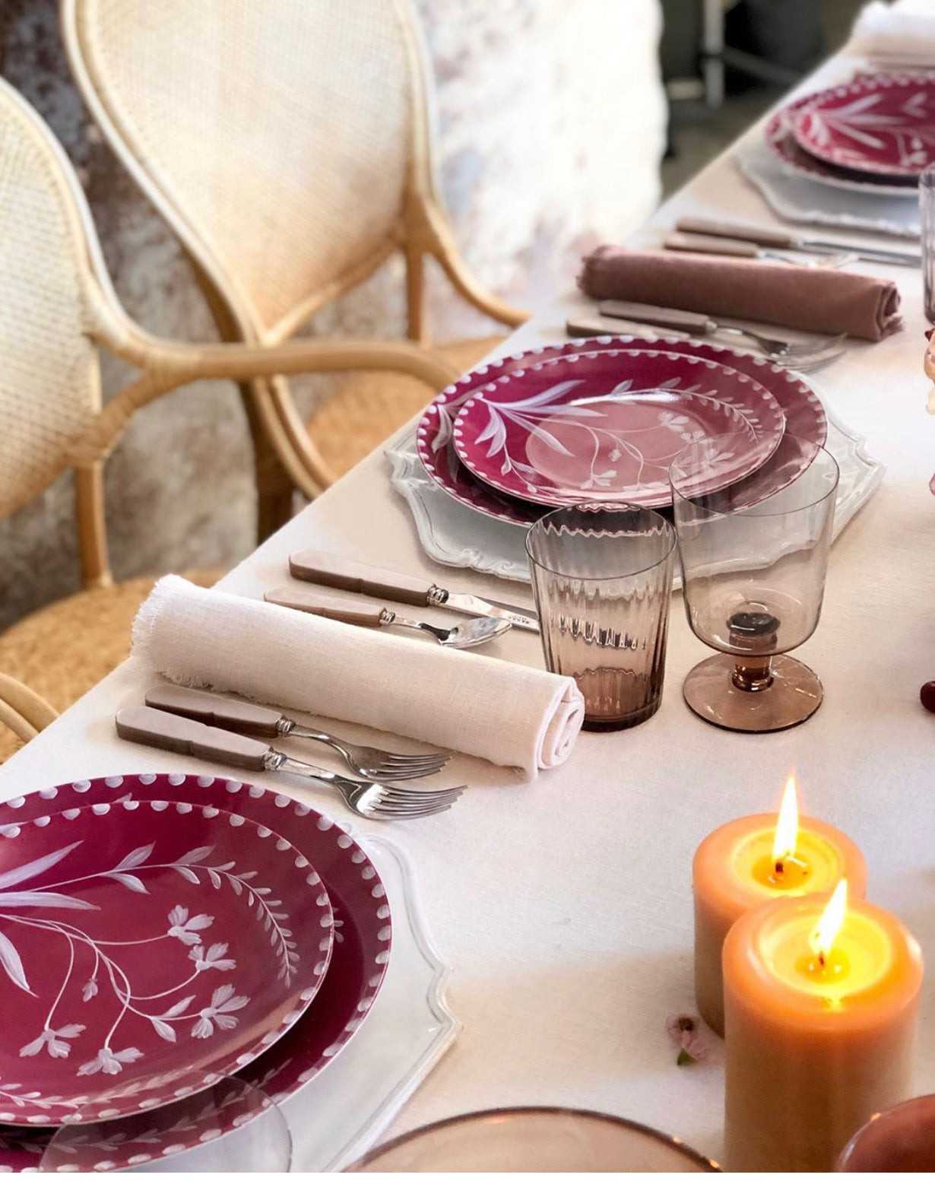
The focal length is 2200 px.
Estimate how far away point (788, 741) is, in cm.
116.3
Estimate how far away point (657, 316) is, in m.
1.583
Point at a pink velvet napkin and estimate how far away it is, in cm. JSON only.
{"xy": [746, 290], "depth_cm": 156.6}
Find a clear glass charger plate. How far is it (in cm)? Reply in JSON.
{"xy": [508, 540], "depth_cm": 133.1}
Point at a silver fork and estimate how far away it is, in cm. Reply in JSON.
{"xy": [275, 760], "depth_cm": 115.6}
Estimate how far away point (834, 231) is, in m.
1.723
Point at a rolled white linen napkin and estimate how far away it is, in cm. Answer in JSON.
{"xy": [360, 674], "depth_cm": 117.6}
